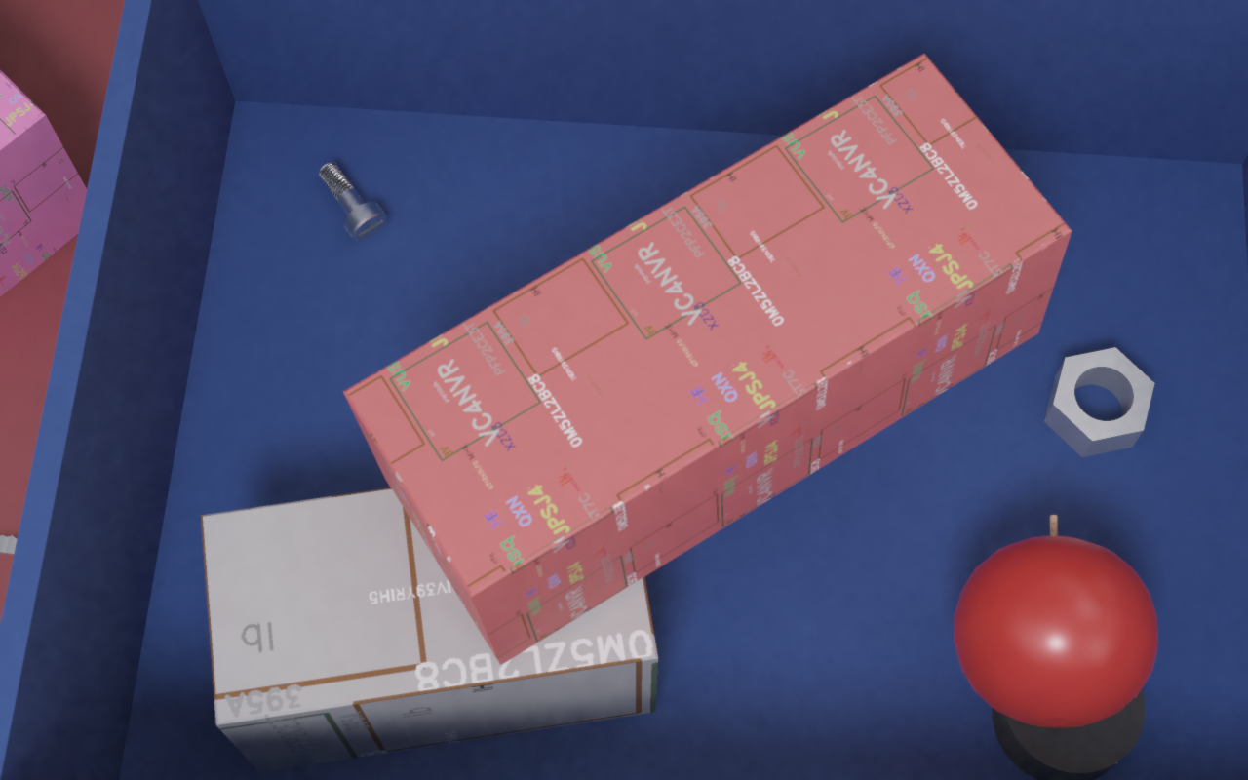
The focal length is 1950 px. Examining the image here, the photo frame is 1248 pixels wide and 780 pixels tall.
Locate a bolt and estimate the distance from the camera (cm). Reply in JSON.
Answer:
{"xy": [357, 211], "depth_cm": 71.1}

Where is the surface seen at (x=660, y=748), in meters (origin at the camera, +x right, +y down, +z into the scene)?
(0.012, 0.120, 0.652)

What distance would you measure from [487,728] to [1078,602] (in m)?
0.196

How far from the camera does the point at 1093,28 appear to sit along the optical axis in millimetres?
657

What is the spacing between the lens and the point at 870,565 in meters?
0.675

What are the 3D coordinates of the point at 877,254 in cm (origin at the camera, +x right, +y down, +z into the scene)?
(7.2, -3.8, 55.4)

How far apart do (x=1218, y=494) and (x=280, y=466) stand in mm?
331

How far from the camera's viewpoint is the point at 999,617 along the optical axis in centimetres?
59.0

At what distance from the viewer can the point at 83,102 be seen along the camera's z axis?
750 millimetres

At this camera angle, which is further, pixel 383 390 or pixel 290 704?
pixel 290 704

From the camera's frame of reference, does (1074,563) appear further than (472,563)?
Yes

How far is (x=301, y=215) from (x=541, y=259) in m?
0.092

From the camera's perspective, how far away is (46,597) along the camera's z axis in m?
0.561

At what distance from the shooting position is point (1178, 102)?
0.697m

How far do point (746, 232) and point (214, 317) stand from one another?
24.0cm

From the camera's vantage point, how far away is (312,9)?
0.682 m

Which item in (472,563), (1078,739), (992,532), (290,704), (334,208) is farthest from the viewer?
(334,208)

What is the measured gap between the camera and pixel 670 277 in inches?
21.87
